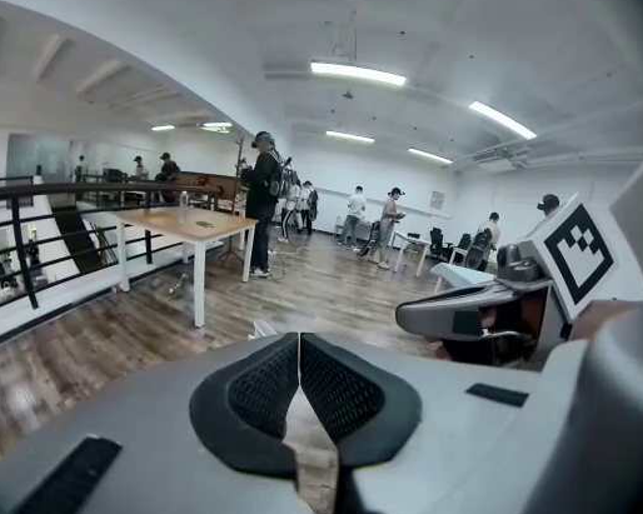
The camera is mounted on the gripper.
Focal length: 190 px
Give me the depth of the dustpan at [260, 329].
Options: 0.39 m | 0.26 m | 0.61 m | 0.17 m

0.39 m

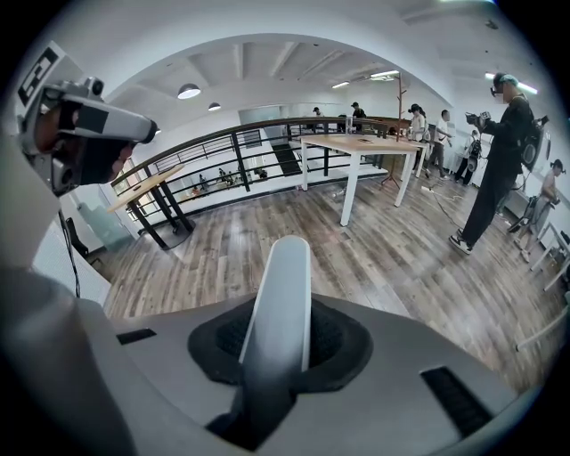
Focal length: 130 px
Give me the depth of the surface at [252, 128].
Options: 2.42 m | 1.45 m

1.45 m

